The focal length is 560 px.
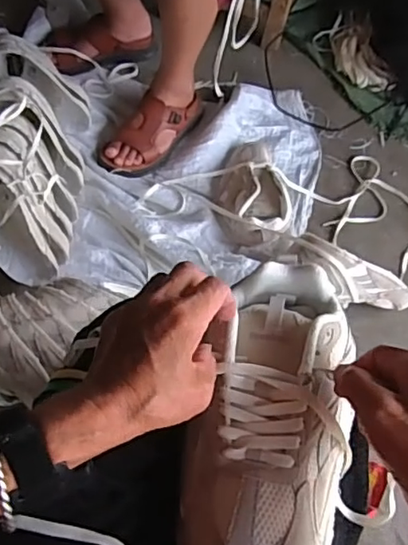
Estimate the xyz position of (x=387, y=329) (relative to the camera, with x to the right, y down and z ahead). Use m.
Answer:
(0.363, 0.115, 1.153)

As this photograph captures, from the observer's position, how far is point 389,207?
129.5cm

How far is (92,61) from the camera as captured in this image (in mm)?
1391

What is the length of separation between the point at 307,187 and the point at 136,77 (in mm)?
525

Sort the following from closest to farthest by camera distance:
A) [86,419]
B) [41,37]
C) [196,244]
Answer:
[86,419] < [196,244] < [41,37]

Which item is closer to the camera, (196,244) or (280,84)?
(196,244)

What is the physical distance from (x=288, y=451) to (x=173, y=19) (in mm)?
859

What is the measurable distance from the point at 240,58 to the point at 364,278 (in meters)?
0.701

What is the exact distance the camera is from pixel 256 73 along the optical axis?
1.454 m

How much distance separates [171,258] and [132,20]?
24.84 inches

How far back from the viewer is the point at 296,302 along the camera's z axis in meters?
0.488

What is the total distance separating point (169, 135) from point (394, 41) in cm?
72.0

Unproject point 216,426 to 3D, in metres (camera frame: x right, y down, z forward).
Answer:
(0.008, 0.110, 0.403)

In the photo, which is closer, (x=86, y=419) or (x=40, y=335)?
(x=86, y=419)

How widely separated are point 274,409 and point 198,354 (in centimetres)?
8.0

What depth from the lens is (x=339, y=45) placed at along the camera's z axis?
150.5cm

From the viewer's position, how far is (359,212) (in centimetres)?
127.9

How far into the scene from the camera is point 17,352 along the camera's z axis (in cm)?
84.6

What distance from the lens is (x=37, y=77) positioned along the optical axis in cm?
134.5

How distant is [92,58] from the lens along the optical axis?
1385mm

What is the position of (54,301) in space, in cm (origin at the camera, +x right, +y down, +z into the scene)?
(-24.0, 4.6, 88.5)

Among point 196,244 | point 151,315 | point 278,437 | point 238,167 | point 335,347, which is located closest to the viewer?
point 151,315

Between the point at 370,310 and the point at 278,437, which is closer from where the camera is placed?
the point at 278,437
